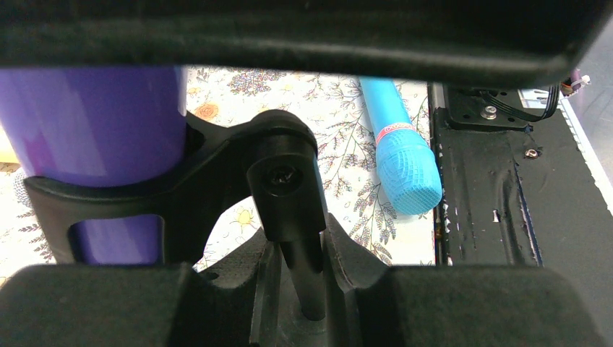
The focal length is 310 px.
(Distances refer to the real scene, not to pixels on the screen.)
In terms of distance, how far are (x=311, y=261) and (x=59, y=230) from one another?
73 millimetres

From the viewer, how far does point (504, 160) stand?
10.69 inches

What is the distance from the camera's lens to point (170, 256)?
8.2cm

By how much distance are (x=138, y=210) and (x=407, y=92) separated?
13.04 inches

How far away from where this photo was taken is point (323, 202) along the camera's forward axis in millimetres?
97

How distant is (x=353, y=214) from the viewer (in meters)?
0.253

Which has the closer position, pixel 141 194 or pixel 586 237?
pixel 141 194

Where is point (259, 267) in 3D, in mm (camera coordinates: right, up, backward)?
(-13, -24, -83)

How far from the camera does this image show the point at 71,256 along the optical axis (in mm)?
75

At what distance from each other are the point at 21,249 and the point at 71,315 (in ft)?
1.037

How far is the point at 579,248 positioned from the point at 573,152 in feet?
0.320

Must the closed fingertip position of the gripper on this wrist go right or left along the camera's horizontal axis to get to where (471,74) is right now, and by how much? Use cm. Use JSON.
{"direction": "right", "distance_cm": 2.3}

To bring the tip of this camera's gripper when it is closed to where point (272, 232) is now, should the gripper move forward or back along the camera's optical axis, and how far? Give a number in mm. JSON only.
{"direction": "back", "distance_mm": 52}

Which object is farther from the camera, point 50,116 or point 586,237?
point 586,237

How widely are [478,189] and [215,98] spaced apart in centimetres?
29.3

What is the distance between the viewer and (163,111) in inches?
2.52

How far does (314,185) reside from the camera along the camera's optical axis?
0.090m

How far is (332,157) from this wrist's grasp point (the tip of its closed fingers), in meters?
0.151

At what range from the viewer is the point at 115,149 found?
0.205 ft

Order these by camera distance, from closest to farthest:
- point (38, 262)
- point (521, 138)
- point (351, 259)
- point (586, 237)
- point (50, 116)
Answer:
1. point (50, 116)
2. point (351, 259)
3. point (586, 237)
4. point (38, 262)
5. point (521, 138)

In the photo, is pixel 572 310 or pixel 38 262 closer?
pixel 572 310

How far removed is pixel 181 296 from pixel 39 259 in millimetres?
298

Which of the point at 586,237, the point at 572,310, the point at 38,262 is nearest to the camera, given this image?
the point at 572,310

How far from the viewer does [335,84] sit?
1.197 feet

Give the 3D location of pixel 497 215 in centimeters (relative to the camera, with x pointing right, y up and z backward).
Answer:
(14.7, -3.0, -23.9)

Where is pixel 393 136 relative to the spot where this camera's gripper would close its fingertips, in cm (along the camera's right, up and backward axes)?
(7.0, 5.0, -9.9)

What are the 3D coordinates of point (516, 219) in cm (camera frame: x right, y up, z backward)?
(16.0, -3.3, -23.6)
